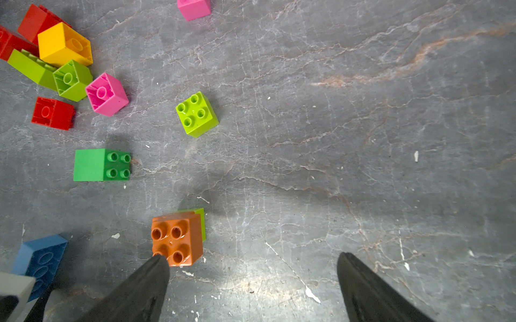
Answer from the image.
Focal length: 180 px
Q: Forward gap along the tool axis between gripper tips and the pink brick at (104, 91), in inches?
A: Something like 6.3 inches.
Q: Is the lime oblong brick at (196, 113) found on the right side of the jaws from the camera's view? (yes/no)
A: no
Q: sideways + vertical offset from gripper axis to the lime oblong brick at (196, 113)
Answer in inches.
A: Move the gripper 2.3 inches left and 1.8 inches up.
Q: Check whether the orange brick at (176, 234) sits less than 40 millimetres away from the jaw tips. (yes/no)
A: no
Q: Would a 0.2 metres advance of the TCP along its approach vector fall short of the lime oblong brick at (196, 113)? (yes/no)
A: no
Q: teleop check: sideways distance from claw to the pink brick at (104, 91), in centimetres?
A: 17.5 centimetres left, more or less.
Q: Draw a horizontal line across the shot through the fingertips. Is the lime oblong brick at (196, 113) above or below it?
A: In the shot, the lime oblong brick at (196, 113) is above the fingertips.
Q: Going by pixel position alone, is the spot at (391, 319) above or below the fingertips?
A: The spot at (391, 319) appears below the fingertips in the camera image.
